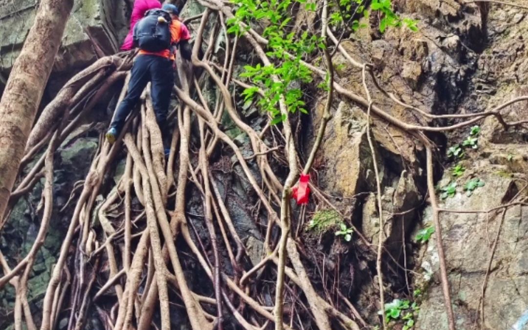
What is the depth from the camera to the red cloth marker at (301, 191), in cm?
292.0
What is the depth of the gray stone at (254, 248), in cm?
382.8
